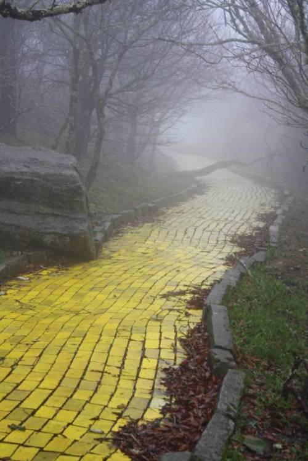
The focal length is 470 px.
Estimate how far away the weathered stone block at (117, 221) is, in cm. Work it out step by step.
Opposite edges: (117, 214), (117, 228)
True span ≈ 31.4 cm
Apparent span = 228 - 214 = 14 px
Depth = focal length · true span / apparent span = 470 · 31.4 / 14 = 1054.1 cm
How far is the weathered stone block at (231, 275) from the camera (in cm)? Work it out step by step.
Opposite edges: (238, 265), (227, 286)
True span ≈ 31.6 cm
Apparent span = √((238 - 227)² + (286 - 265)²) = 24 px
Depth = focal length · true span / apparent span = 470 · 31.6 / 24 = 618.8 cm
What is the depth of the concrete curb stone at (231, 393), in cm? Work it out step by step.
Opposite edges: (237, 369), (225, 415)
True span ≈ 35.3 cm
Apparent span = √((237 - 225)² + (415 - 369)²) = 48 px
Depth = focal length · true span / apparent span = 470 · 35.3 / 48 = 345.6 cm
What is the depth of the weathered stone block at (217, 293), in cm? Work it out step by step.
Opposite edges: (220, 280), (208, 305)
True span ≈ 33.1 cm
Apparent span = √((220 - 208)² + (305 - 280)²) = 28 px
Depth = focal length · true span / apparent span = 470 · 33.1 / 28 = 555.6 cm
